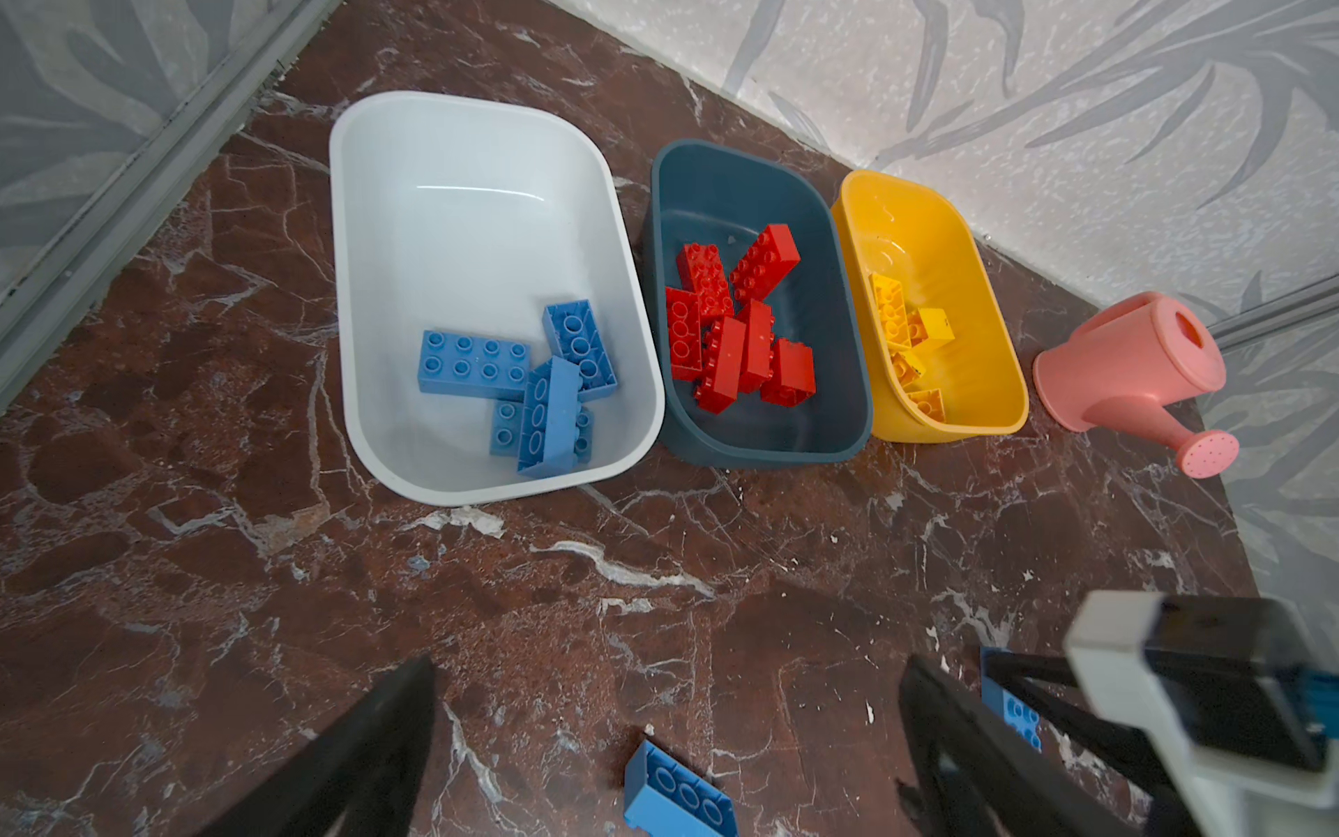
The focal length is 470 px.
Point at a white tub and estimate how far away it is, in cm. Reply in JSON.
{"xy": [481, 231], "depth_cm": 34.5}
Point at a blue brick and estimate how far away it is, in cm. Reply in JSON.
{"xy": [481, 367], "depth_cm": 28.8}
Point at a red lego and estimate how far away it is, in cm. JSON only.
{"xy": [718, 390], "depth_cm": 33.9}
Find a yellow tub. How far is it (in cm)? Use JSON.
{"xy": [904, 231], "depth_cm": 49.1}
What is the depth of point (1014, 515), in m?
0.455
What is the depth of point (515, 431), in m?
0.297
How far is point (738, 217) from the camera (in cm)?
43.3
